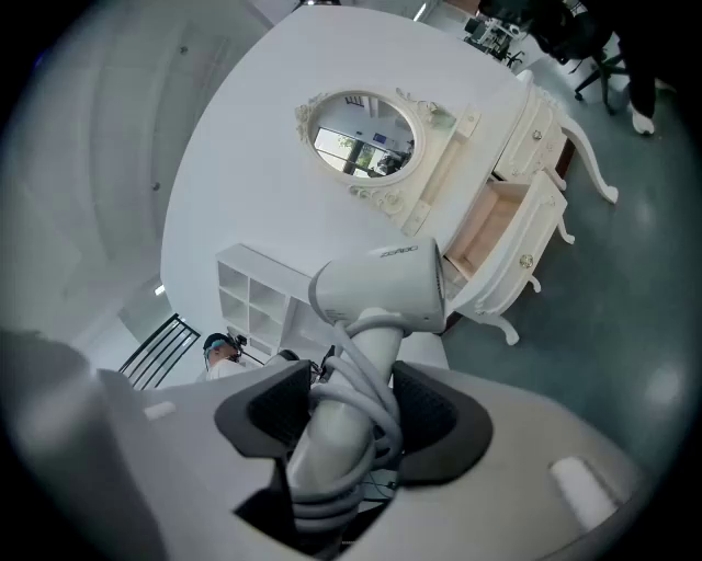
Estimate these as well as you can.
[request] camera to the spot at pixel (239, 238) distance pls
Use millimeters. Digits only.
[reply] 1117
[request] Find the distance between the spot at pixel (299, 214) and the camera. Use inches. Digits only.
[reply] 37.7
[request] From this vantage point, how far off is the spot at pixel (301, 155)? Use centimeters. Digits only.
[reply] 76.6
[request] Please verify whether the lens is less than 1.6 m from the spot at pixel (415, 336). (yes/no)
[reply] Yes
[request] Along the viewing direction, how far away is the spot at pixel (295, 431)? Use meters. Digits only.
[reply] 0.080
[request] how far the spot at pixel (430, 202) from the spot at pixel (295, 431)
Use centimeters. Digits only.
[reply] 87.1
